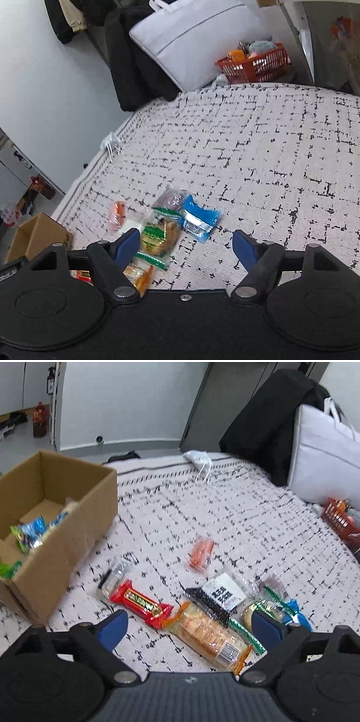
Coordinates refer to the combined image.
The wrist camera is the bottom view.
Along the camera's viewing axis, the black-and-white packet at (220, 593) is 27.8 centimeters out.
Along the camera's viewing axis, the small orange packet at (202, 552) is 32.3 centimeters out.
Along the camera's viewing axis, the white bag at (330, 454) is 49.6 centimeters out.
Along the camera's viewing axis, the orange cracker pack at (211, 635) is 23.4 centimeters out.
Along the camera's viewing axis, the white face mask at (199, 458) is 47.8 centimeters out.
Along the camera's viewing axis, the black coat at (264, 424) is 50.3 centimeters out.
